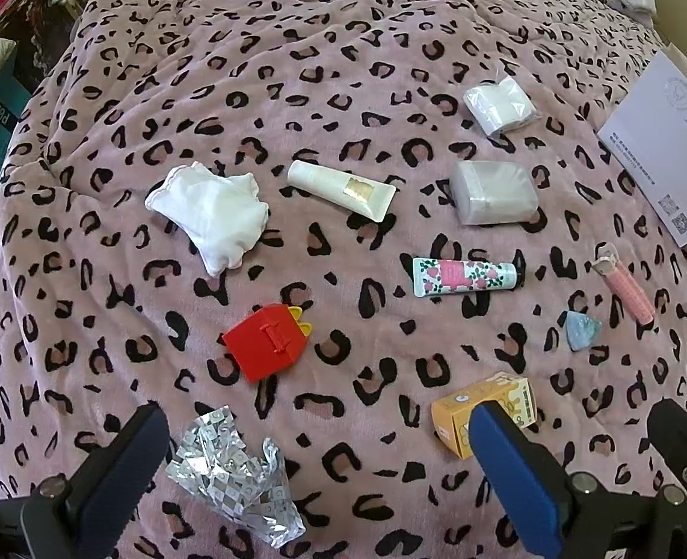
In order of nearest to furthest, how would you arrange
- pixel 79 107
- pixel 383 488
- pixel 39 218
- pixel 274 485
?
pixel 274 485 < pixel 383 488 < pixel 39 218 < pixel 79 107

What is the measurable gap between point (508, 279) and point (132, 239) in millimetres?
386

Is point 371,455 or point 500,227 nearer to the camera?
point 371,455

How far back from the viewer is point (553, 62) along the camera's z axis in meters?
0.450

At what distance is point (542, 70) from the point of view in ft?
1.459

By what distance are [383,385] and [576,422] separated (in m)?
0.220

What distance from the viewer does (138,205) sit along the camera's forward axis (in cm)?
36.0

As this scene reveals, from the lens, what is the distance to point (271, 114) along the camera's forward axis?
0.403 m

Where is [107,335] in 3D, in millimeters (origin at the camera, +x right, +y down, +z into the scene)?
(-241, 55, 320)

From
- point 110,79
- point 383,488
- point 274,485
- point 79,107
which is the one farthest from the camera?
point 110,79

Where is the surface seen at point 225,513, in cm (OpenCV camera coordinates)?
(-10.5, 21.2, 27.6)

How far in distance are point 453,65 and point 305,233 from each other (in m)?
0.315

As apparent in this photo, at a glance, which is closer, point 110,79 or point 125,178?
point 125,178

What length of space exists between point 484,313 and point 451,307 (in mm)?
36

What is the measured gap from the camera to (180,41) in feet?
1.499

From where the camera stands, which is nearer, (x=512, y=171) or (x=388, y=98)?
(x=512, y=171)

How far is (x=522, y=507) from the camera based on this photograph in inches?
2.82

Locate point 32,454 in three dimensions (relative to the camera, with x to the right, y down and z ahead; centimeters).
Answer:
(-36.4, 20.2, 28.3)

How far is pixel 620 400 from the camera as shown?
0.318m

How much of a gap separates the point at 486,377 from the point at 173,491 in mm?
321

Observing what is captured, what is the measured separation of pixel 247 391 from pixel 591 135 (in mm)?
534

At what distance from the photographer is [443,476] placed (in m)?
0.297

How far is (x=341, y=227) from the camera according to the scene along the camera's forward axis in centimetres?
36.3
